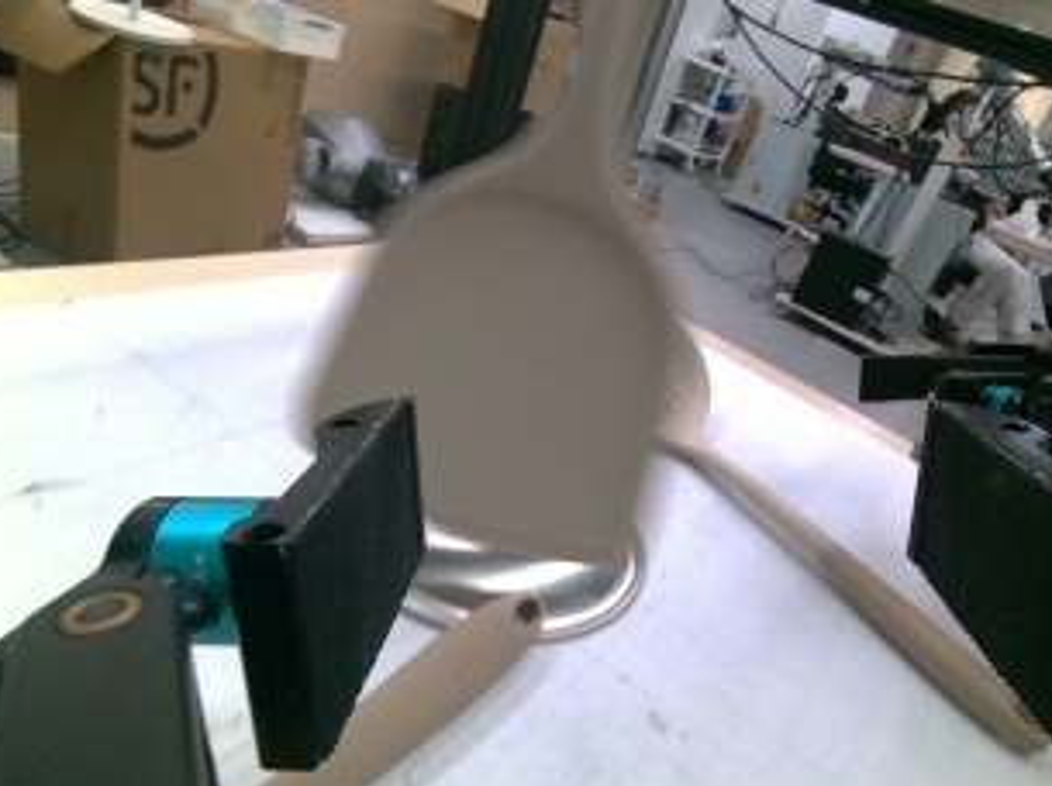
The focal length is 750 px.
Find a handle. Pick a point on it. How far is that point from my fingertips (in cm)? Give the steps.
Where the fingertips would meet: pixel (666, 454), depth ≈ 11.2 cm
Handle: pixel (950, 663), depth ≈ 32.6 cm
Ahead = object depth − fingertip depth = 32.6 − 11.2 = 21.4 cm
Right of the fingertips ≈ 14.5 cm
Down from the fingertips ≈ 10.5 cm
Total distance = √(ahead² + right² + down²) = √(21.4² + 14.5² + 10.5²) = 27.9 cm
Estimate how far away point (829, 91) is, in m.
3.810
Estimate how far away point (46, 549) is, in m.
0.239
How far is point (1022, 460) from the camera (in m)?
0.082
